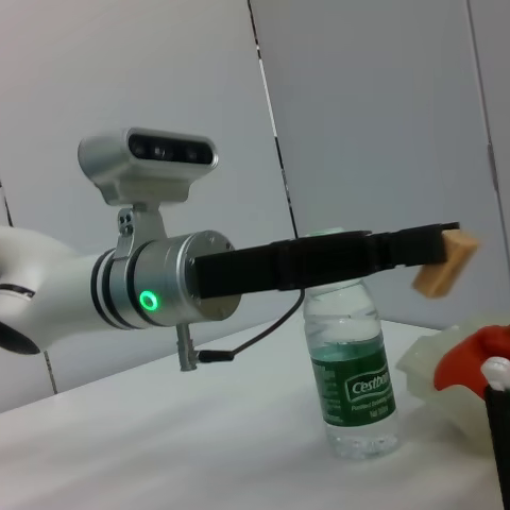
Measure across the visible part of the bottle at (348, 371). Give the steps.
True size ≈ 5.6 cm
Endpoints: (316, 377), (387, 364)
Size in pixels = √((387 - 316)² + (377 - 364)²) = 72 px
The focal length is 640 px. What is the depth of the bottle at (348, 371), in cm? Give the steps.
Distance from the camera = focal length × true size / size in pixels = 640 × 5.6 / 72 = 49.8 cm
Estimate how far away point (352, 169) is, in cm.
85.9
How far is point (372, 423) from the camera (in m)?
0.494
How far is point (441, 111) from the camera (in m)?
0.698
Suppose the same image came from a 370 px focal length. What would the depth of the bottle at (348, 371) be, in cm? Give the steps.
Distance from the camera = focal length × true size / size in pixels = 370 × 5.6 / 72 = 28.8 cm
